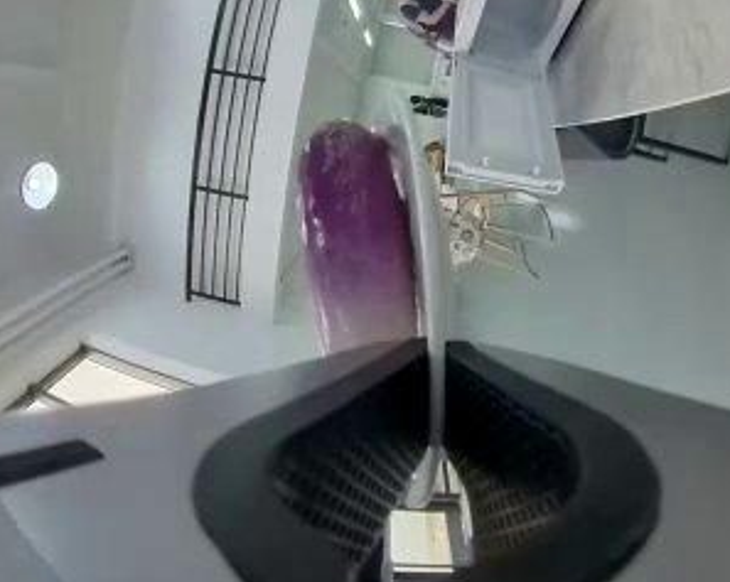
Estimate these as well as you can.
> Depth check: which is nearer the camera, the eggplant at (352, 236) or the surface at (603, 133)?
The eggplant at (352, 236).
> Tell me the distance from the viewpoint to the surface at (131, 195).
Around 491.9 cm.
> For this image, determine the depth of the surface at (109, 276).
Around 519.9 cm.
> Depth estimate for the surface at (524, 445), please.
Around 8.4 cm.
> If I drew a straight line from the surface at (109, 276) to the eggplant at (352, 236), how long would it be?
Around 627.3 cm.
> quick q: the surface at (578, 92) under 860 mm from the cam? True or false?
True.
